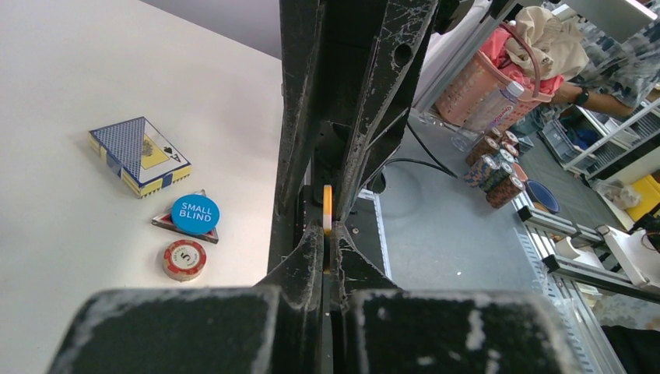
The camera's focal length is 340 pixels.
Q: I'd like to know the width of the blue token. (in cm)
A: about 4.9 cm
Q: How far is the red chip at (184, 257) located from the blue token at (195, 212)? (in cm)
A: about 5.4 cm
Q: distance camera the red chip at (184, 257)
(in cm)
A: about 33.2 cm
